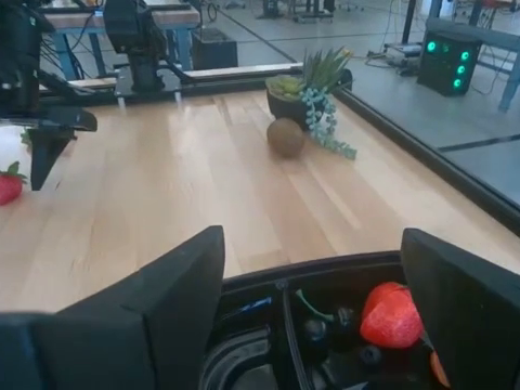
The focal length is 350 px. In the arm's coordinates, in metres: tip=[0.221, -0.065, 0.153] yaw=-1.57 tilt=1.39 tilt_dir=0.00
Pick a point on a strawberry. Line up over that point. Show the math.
Strawberry: at (390, 315)
Going straight down, the gripper lands: below the image
Gap right in the image ≈ 0.066 m
Gap up in the image ≈ 0.081 m
Image right, in the arm's axes = (cos(yaw), sin(yaw)) = (cos(-1.57), sin(-1.57)) = (0.001, -1.000)
Image up, in the arm's axes = (-sin(yaw), cos(yaw)) = (1.000, 0.001)
Move = gap right × image right + gap up × image up = 0.066 × (0.001, -1.000) + 0.081 × (1.000, 0.001) = (0.081, -0.066) m
Goal = tip + move = (0.221, -0.065) + (0.081, -0.066) = (0.302, -0.131) m
Distance to move = √(0.081² + (-0.066)²) = 0.104 m
Lined up already (within 0.02 m)? 0.104 ≥ 0.02, so no
